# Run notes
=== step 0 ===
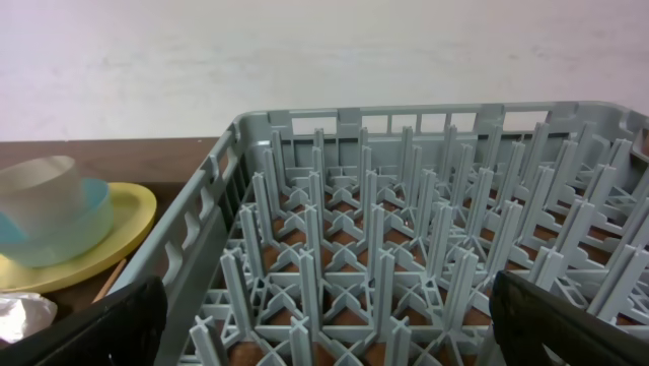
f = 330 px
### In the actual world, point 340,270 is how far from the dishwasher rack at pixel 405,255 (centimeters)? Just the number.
6.5

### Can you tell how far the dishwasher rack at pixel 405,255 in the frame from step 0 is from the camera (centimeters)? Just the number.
31.5

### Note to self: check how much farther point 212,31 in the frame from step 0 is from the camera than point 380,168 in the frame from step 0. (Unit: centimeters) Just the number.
7.8

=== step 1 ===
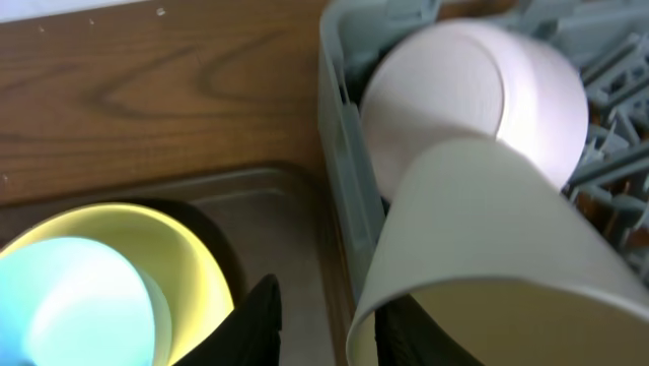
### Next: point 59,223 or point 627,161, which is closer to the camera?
point 627,161

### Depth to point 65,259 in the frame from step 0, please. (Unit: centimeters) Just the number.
33.4

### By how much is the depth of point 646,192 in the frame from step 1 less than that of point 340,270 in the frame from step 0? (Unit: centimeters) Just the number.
9.8

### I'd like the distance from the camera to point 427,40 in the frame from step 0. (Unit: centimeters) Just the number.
50.8

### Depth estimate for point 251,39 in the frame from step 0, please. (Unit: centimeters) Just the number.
52.4

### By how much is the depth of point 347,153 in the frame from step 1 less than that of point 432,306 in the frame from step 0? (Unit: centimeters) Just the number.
11.2

